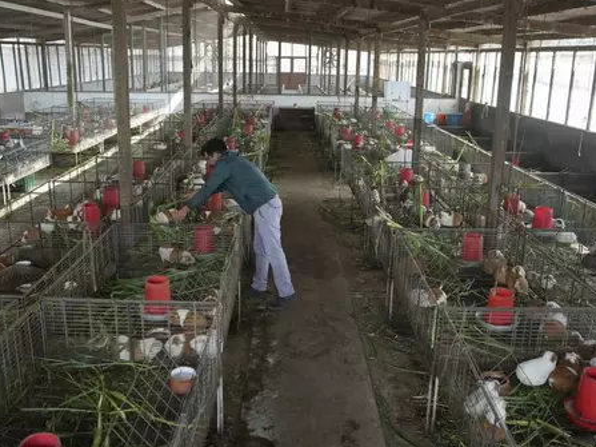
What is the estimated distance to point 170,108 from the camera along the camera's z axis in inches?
989

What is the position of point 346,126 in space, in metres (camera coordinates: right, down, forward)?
(1.39, -2.83, 17.38)

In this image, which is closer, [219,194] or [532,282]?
[532,282]

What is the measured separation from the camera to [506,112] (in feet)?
25.5

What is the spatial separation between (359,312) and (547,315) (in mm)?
3204

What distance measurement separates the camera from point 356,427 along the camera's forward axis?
17.4ft

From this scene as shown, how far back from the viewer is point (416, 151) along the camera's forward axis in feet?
41.0

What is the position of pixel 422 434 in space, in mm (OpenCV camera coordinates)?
(1078, 1830, 5277)

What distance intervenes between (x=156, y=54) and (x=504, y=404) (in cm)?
3968

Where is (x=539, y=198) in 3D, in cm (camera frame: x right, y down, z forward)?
(404, -43, 1009)

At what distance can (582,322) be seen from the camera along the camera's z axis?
16.3 ft

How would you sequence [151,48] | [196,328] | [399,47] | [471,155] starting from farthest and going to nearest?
[151,48]
[399,47]
[471,155]
[196,328]

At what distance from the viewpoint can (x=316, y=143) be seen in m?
21.8

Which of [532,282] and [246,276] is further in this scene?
[246,276]

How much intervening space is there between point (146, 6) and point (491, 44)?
12.4 metres

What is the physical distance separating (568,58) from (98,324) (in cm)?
1547

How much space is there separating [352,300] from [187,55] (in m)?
7.14

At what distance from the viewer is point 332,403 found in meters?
5.67

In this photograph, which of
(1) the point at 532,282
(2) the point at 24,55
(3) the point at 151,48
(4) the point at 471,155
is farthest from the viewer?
(3) the point at 151,48

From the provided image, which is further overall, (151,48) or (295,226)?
(151,48)

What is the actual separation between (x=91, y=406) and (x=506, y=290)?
3513 millimetres

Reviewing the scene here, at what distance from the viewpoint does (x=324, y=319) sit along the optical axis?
7.53m

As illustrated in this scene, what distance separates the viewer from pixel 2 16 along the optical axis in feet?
63.7
